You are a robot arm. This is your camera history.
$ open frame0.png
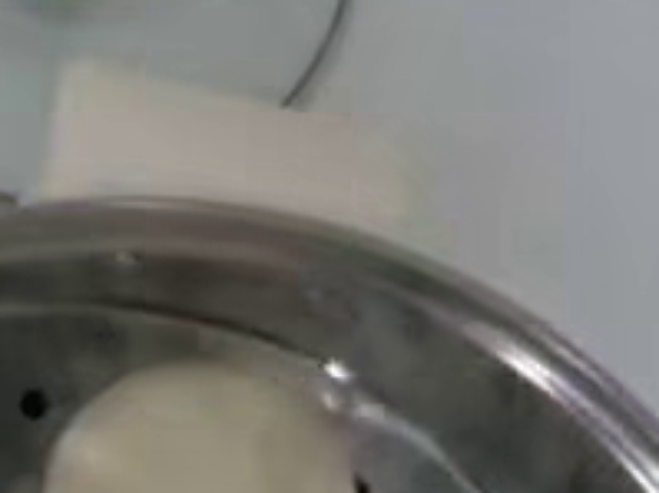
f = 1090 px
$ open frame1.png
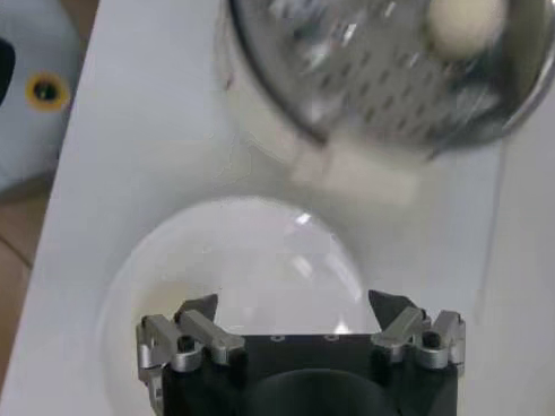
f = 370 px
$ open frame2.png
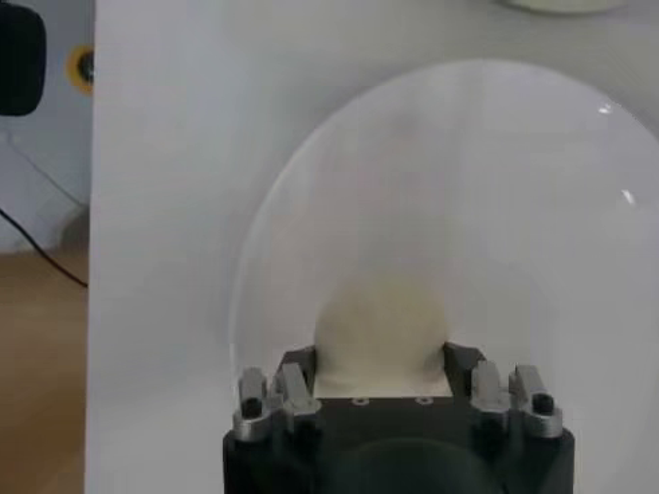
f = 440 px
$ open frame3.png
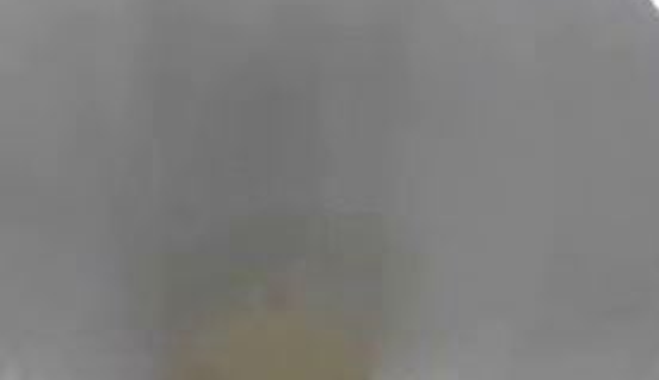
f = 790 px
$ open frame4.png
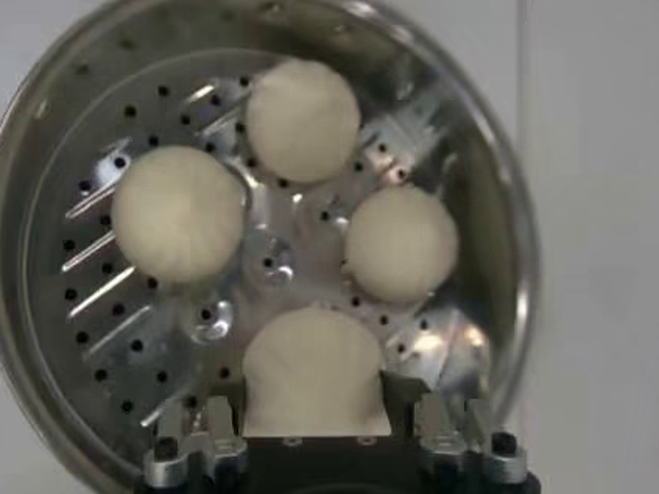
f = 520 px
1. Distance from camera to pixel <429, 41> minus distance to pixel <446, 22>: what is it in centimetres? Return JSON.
{"result_cm": -29.7}
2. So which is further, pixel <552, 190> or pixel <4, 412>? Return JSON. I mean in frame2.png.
{"result": "pixel <4, 412>"}
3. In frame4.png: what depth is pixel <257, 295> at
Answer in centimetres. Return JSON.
{"result_cm": 32.0}
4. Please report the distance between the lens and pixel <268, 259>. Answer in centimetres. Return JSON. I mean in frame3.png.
{"result_cm": 24.7}
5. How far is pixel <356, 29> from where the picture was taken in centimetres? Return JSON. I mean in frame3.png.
{"result_cm": 25.5}
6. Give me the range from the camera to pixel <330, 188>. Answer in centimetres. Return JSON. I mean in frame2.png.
{"result_cm": 24.7}
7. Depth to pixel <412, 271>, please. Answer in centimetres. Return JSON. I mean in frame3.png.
{"result_cm": 26.3}
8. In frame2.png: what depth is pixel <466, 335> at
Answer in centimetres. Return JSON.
{"result_cm": 26.9}
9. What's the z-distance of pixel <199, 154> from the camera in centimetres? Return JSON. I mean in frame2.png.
{"result_cm": 25.9}
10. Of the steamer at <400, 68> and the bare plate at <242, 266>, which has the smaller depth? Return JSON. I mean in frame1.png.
{"result": "steamer"}
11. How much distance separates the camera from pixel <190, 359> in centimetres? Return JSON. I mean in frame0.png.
{"result_cm": 26.7}
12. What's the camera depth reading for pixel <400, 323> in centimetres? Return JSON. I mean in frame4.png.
{"result_cm": 34.5}
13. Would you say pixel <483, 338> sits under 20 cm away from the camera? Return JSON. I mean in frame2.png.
{"result": false}
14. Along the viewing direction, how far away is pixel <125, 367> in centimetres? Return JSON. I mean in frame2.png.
{"result_cm": 25.0}
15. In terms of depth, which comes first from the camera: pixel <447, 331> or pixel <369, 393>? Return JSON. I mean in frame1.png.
{"result": "pixel <369, 393>"}
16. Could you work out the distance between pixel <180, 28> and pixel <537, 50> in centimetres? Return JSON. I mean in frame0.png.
{"result_cm": 17.3}
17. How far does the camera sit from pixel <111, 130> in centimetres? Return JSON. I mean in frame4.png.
{"result_cm": 30.2}
